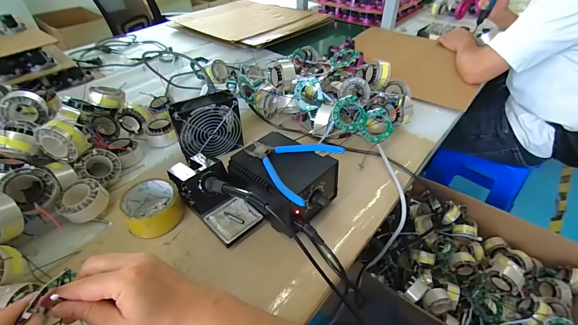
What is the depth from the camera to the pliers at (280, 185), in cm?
42.1
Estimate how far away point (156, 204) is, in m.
0.421
